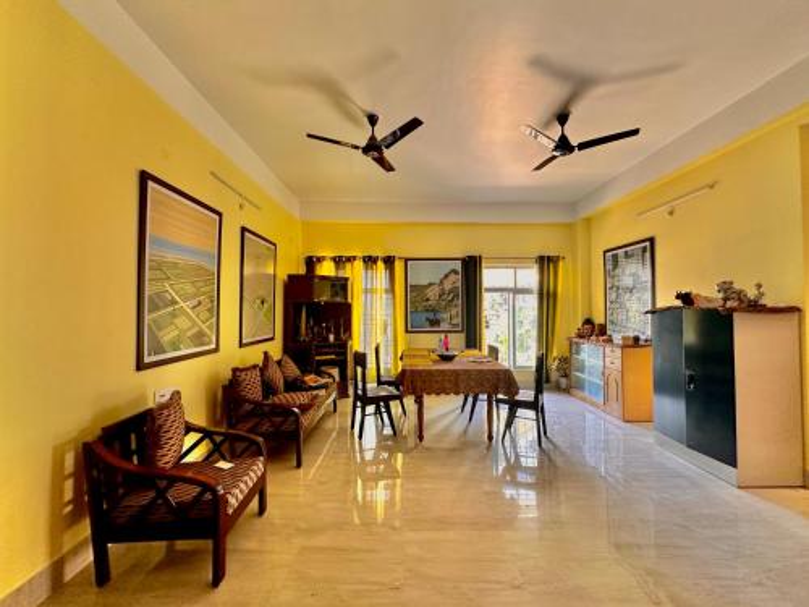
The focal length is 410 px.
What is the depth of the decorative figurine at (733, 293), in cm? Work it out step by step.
Edge pixels: (717, 292), (748, 292)
Physical span ≈ 26.5 cm
Apparent span = 748 − 717 = 31 px
Depth = focal length × physical span ÷ apparent span = 410 × 26.5 ÷ 31 = 350.5 cm
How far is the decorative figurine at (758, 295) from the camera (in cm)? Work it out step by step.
Edge pixels: (757, 282), (758, 306)
Physical span ≈ 20.6 cm
Apparent span = √((758 − 757)² + (306 − 282)²) = 24 px
Depth = focal length × physical span ÷ apparent span = 410 × 20.6 ÷ 24 = 351.9 cm
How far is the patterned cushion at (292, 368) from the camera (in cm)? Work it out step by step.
Edge pixels: (282, 354), (299, 378)
Physical span ≈ 36.5 cm
Apparent span = √((299 − 282)² + (378 − 354)²) = 29 px
Depth = focal length × physical span ÷ apparent span = 410 × 36.5 ÷ 29 = 516.0 cm
